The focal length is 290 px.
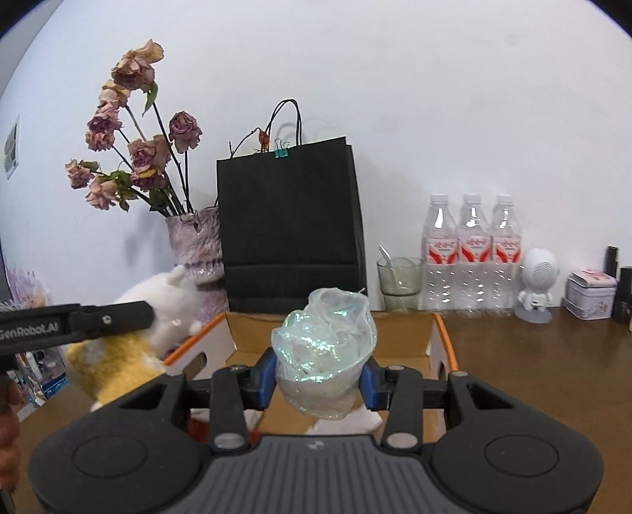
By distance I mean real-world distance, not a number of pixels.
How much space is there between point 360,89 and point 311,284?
1.252 ft

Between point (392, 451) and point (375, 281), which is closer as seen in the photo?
point (392, 451)

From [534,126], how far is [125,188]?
2.695 feet

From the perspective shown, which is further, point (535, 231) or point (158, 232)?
point (158, 232)

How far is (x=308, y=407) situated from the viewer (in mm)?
121

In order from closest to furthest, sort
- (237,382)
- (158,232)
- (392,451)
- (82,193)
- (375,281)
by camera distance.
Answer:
(392,451) → (237,382) → (375,281) → (158,232) → (82,193)

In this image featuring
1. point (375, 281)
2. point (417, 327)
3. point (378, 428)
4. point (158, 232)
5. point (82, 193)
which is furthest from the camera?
point (82, 193)

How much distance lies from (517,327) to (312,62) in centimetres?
63.9

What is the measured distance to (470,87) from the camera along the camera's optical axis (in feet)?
1.32

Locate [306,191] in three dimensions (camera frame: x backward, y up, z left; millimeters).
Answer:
(-457, 151, 18)

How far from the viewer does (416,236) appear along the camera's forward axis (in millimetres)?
533

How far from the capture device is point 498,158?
1.426ft

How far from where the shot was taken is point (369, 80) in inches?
17.84

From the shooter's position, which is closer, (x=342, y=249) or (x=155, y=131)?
(x=342, y=249)

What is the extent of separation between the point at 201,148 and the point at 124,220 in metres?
0.37

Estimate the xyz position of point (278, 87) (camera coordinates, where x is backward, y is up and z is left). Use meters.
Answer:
(-0.502, 0.405, 0.080)

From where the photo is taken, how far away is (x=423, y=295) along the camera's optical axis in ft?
1.70

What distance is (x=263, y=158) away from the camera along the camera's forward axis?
47.1 cm

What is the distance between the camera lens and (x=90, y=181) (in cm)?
50.0

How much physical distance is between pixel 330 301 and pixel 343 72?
0.53 m

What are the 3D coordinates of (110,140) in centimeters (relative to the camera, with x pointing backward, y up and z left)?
(-45.1, 30.6, 43.7)

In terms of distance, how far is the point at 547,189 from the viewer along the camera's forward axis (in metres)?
0.42

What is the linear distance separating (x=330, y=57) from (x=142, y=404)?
0.62 metres
